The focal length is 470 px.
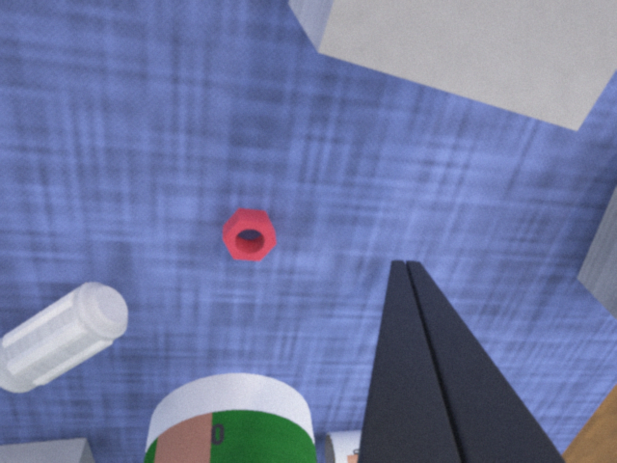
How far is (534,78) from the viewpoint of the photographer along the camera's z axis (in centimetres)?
7.2

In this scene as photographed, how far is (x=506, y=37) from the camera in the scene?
68mm

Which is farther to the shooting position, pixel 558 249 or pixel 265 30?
pixel 558 249

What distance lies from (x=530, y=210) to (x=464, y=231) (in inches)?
0.83

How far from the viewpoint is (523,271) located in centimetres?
15.7

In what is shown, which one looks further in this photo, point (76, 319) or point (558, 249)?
point (558, 249)

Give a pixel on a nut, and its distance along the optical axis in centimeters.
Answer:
(253,245), 13.4 centimeters

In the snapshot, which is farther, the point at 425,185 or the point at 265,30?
the point at 425,185

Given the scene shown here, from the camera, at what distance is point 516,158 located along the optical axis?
0.436 feet

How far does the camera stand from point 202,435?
14.7cm

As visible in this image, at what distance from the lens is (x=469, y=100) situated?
12.1 cm

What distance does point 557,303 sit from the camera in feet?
0.552

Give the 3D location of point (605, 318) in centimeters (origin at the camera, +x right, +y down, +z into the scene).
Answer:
(11.2, 3.3, 17.6)

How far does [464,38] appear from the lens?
0.220 feet

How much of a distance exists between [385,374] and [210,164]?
0.067 meters

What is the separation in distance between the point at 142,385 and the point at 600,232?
0.527ft

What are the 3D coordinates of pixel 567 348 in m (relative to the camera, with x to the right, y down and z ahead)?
(0.101, 0.046, 0.183)

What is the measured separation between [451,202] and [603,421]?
158.4 centimetres
